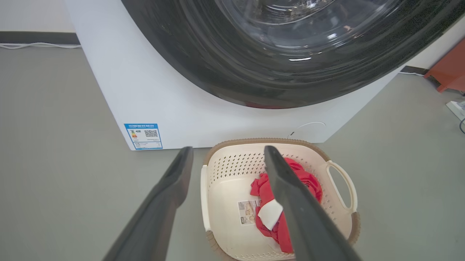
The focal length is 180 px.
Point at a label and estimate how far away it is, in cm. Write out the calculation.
Position in the image: (142, 131)
Edges: (129, 137), (159, 135)
Size in pixels = sqrt((159 - 129)^2 + (137 - 135)^2) = 30 px
True size: about 6.9 cm
Depth = focal length * true size / size in pixels = 180 * 6.9 / 30 = 41.4 cm
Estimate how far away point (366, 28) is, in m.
0.266
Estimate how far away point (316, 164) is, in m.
0.425
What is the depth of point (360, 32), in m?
0.271
